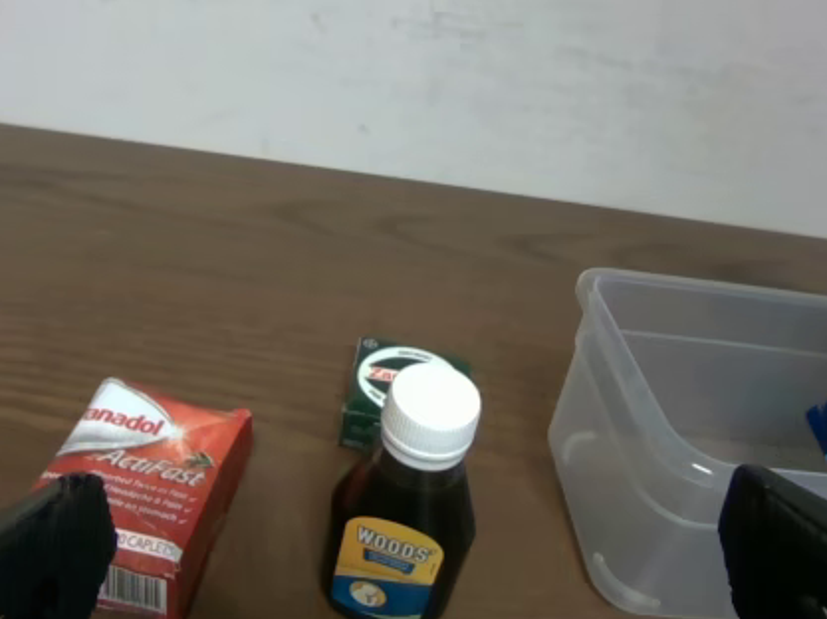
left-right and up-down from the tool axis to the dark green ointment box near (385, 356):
left: 0.9 cm and down: 11.8 cm
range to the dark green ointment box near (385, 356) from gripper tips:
24.9 cm
